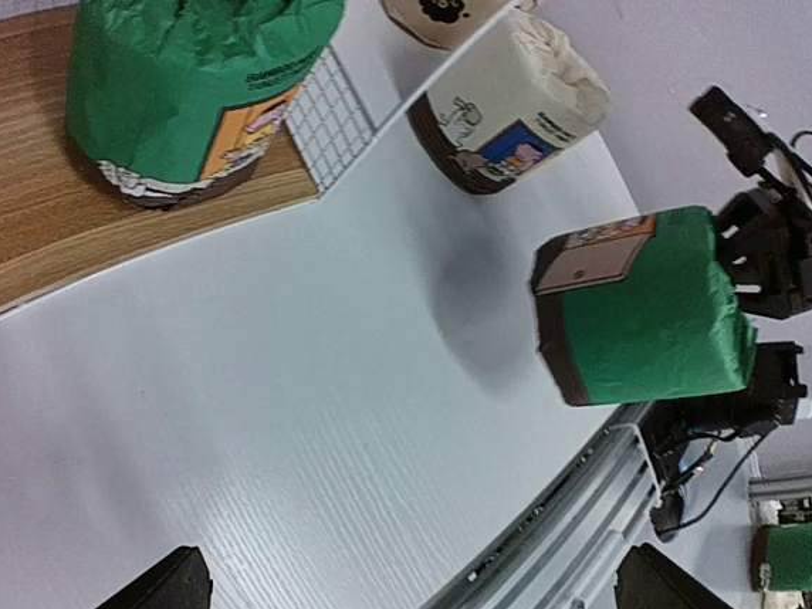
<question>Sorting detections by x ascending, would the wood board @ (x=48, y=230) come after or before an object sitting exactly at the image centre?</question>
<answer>before</answer>
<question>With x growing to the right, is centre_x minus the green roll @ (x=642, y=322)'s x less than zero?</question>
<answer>yes</answer>
